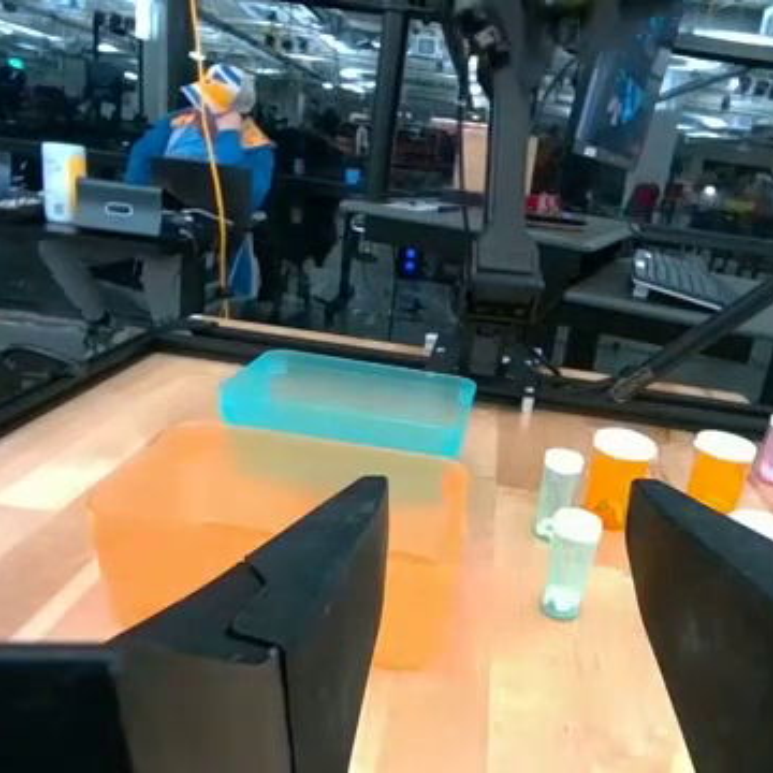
Placing a thin print of this photo face up on a lightbox and looking down, which side would the orange bin at (x=220, y=484) appear on: left or right? Format: JSON
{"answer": "left"}

Where should a robot be, right or left of the orange bin at (x=220, y=484), to pull it away from the side edge of the picture it's nearest? Format: JSON
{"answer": "right"}

Relative to the small white cap at (x=578, y=527), is a leftward gripper move in the camera view a move toward or away from it? Format: JSON
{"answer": "away from"}

Answer true or false: in the wrist camera view, the gripper is to the left of the small white cap at (x=578, y=527). Format: JSON
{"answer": "true"}

